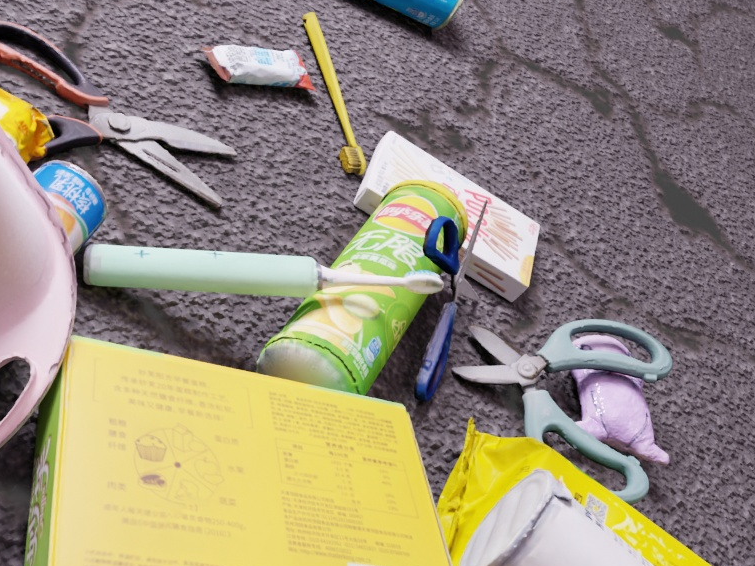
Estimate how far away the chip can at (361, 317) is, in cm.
63.2
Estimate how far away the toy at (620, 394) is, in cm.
70.6
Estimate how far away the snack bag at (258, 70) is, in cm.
76.7
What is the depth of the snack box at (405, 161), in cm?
76.2
